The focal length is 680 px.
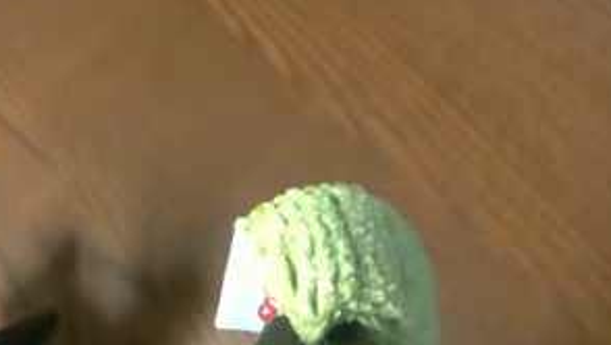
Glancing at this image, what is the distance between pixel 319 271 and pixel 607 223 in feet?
1.346

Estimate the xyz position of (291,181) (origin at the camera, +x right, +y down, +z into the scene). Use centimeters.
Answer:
(-1.0, 0.6, 49.9)

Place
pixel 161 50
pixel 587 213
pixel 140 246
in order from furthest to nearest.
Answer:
pixel 161 50 → pixel 140 246 → pixel 587 213

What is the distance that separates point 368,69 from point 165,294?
0.226 metres

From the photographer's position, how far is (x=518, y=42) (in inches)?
20.19

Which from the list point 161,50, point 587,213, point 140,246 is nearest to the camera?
point 587,213

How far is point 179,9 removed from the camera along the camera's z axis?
1.888 ft

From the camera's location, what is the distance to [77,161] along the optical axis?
534 millimetres

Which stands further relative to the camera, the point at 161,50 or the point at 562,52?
the point at 161,50

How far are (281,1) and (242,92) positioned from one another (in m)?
0.091

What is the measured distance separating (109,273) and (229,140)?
0.131m

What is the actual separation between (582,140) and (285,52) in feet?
0.767

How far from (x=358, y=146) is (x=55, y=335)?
25.5 cm

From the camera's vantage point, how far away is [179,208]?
1.659ft

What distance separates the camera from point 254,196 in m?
0.500

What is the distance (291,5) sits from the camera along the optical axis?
0.559 meters

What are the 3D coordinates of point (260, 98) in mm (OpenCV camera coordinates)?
(-35, -59, 529)

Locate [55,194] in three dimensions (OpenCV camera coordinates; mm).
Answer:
(-196, 16, 528)

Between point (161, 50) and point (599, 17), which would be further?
point (161, 50)

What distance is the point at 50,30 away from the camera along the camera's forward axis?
59.1 cm

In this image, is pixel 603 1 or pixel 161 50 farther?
pixel 161 50

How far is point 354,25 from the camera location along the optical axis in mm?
541

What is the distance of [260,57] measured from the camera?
54.3 cm
